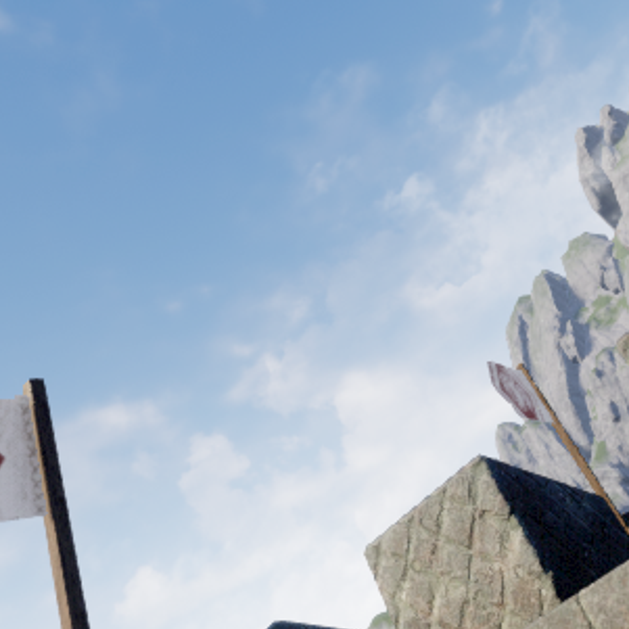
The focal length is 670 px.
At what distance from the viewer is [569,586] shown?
4.22 meters

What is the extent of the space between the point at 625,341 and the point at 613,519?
6.02ft

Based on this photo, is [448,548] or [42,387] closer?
[448,548]

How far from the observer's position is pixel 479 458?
4.58 m

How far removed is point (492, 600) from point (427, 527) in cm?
63

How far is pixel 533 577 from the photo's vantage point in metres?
4.24

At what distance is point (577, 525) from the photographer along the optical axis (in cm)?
467

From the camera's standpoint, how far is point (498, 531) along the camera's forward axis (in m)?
4.44

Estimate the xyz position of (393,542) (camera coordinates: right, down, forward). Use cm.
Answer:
(63, 159, 510)

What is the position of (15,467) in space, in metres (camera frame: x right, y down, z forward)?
(-3.04, 1.51, 8.04)

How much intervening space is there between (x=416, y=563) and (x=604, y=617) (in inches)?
60.6

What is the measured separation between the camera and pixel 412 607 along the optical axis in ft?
16.2

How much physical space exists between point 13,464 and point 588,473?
11576 mm

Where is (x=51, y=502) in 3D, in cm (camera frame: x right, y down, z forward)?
(-263, 186, 794)

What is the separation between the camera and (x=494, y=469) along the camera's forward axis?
4.53 meters

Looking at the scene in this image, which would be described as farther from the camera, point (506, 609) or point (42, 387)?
point (42, 387)

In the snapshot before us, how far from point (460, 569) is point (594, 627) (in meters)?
1.11

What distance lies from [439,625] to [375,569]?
637mm

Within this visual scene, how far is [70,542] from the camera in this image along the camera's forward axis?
781 centimetres

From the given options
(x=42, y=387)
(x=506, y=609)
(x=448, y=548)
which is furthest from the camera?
(x=42, y=387)

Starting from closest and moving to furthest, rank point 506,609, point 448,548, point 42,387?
point 506,609
point 448,548
point 42,387

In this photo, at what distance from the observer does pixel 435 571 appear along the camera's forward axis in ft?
15.8
